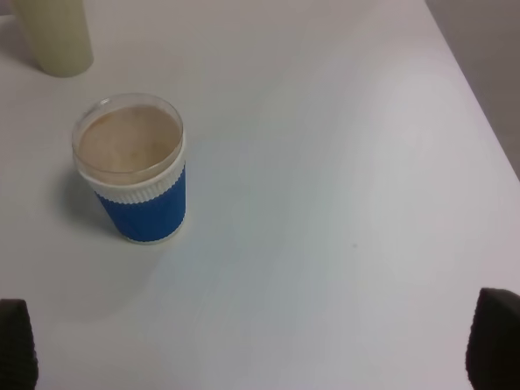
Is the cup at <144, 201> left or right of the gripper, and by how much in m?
To be in line with the cup at <144, 201>, the fingertips should slide 0.065 m left.
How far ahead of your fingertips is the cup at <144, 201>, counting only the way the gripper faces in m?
The forward distance from the fingertips along the approach axis to the cup at <144, 201> is 0.223 m.
